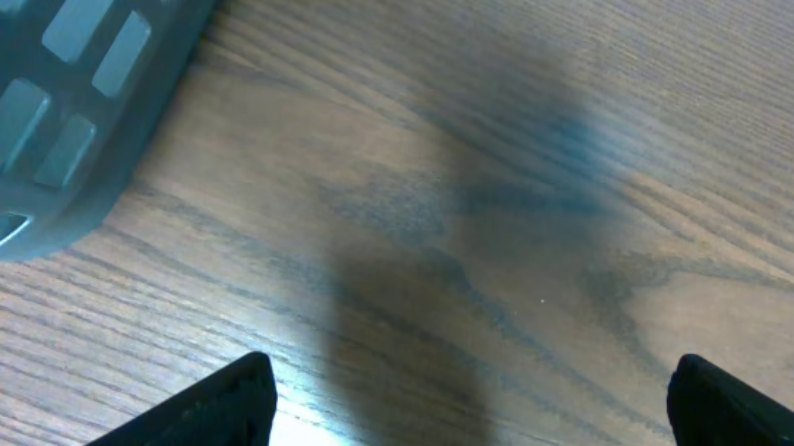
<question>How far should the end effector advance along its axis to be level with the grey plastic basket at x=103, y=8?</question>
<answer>7.2 cm</answer>
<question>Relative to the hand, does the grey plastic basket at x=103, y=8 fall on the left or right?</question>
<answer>left</answer>
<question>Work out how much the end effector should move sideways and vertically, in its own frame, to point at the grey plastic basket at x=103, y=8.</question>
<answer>left by 10.1 cm, up by 6.6 cm</answer>
